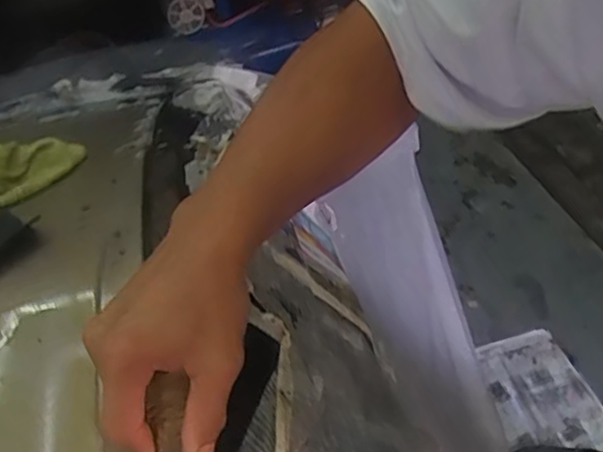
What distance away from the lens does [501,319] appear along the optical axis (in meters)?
2.36

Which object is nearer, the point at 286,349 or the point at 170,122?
the point at 286,349

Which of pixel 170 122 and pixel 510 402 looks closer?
pixel 170 122

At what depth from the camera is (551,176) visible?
1910 millimetres

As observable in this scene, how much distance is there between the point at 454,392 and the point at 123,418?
67.8 centimetres

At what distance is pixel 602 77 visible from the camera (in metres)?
0.31

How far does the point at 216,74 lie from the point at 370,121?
0.65 m

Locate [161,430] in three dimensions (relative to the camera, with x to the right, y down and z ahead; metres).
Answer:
(-0.080, 0.116, 0.328)

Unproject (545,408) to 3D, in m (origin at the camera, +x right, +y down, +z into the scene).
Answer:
(0.541, 0.406, 1.302)

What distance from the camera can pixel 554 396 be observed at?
1.32 m

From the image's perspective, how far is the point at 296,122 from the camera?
37.5cm

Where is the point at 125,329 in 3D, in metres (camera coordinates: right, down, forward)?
(-0.094, 0.055, 0.313)

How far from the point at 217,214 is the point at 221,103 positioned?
413 mm

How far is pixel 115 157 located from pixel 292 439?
0.44m

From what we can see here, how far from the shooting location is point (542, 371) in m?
1.37

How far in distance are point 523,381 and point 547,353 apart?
99mm

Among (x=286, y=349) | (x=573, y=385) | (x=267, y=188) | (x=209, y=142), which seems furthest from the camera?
(x=573, y=385)

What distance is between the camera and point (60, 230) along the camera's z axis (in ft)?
1.79

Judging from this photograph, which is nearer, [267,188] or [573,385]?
[267,188]

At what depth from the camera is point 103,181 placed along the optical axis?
63.0cm

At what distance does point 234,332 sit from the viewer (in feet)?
1.08

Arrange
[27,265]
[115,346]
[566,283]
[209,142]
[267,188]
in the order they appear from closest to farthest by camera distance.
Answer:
[115,346] → [267,188] → [27,265] → [209,142] → [566,283]

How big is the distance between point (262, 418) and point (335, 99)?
8.16 inches
